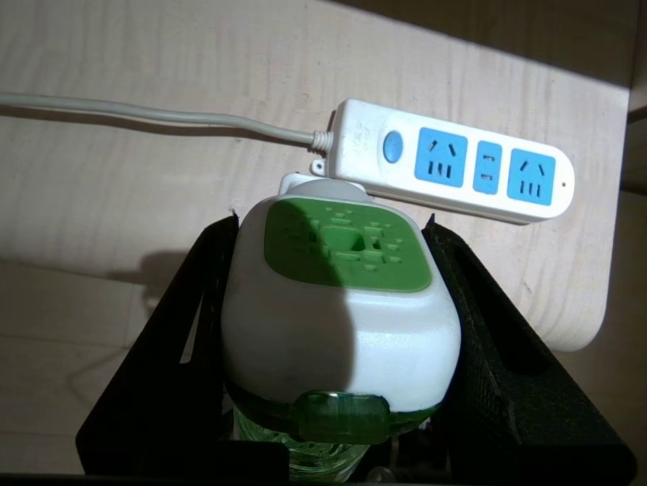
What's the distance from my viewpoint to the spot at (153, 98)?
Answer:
26.7cm
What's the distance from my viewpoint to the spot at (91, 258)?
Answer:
26.8cm
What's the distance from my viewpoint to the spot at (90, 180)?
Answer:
26.0cm
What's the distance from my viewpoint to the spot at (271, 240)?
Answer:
8.5cm
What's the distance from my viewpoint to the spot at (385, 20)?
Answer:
30.2cm
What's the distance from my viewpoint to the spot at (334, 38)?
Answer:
29.0cm
